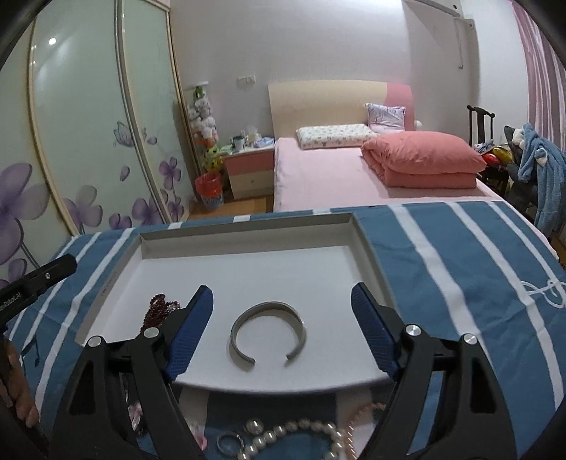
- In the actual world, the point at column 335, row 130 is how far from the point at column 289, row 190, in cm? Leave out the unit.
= 97.3
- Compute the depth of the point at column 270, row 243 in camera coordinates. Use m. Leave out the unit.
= 0.289
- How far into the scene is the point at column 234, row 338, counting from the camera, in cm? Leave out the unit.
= 17.9
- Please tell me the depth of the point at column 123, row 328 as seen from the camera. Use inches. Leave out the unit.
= 7.5
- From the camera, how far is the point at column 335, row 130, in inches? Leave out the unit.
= 67.4
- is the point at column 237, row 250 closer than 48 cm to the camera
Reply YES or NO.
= YES
